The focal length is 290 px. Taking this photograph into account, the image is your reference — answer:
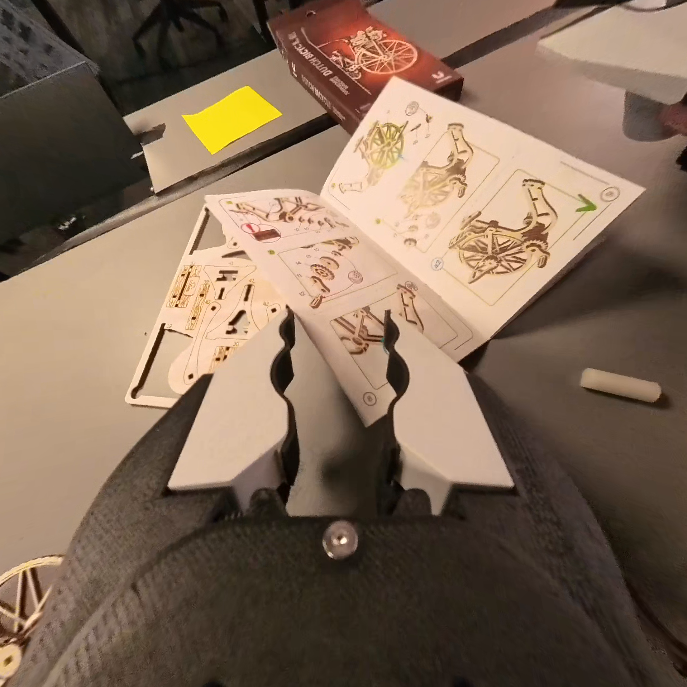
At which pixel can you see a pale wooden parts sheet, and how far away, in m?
(207, 316), 0.193 m

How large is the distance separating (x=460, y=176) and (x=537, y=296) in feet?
0.260

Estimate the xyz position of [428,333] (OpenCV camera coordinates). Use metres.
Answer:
(0.046, -0.006, 0.157)

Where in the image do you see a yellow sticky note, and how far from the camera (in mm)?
(231, 115), 291 mm

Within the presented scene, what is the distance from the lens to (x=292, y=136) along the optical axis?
0.262 meters

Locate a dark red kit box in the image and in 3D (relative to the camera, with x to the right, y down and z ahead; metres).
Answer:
(364, 63), at (0.019, -0.246, 0.253)

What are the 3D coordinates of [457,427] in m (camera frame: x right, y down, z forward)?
(0.030, 0.022, 0.076)

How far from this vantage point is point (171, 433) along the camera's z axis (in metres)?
0.073

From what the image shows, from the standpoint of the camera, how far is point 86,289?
8.81 inches

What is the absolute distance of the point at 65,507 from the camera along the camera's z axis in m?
0.159

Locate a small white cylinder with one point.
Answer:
[619, 385]

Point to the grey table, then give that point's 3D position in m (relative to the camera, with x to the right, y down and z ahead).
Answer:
(74, 372), at (-0.180, 0.020, 0.194)

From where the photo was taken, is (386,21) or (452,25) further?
(386,21)

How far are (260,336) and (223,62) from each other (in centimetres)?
253.9

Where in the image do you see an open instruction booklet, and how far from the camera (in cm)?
(427,222), 17.2 cm

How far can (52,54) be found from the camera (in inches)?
53.02

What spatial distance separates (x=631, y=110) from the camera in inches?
5.41

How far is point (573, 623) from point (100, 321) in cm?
27.3

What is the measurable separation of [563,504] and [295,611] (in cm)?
5.6

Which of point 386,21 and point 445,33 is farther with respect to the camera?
point 386,21

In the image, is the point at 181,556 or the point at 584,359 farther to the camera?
the point at 584,359

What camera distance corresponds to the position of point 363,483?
0.463 feet

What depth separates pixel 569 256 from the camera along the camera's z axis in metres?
0.135
